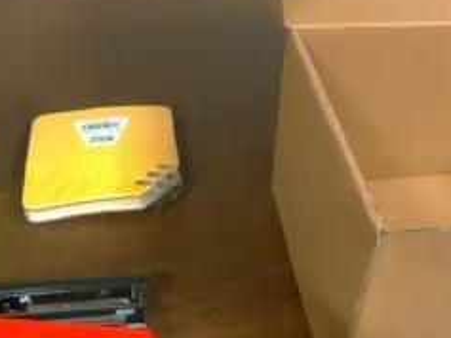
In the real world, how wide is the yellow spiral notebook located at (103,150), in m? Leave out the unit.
0.078

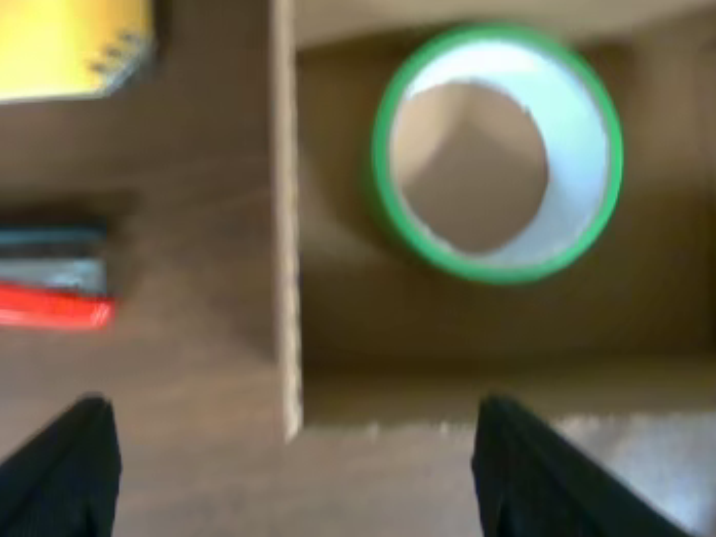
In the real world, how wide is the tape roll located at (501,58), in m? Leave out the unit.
0.091

